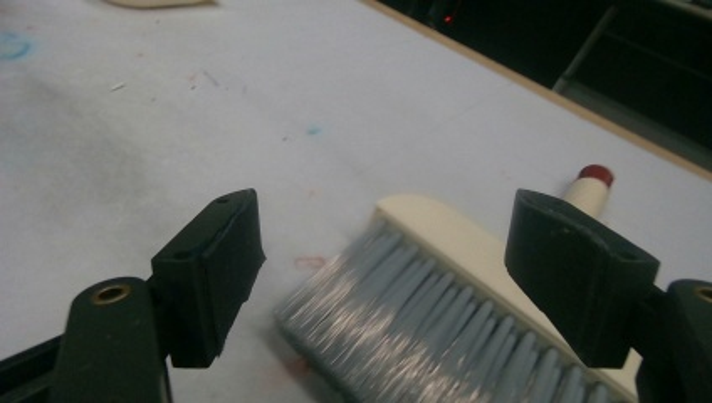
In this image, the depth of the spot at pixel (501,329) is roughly 14.7 centimetres.
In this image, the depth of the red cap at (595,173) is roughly 24.9 centimetres.
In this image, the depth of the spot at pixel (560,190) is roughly 26.5 centimetres.
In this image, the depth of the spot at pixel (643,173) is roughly 31.6 centimetres.
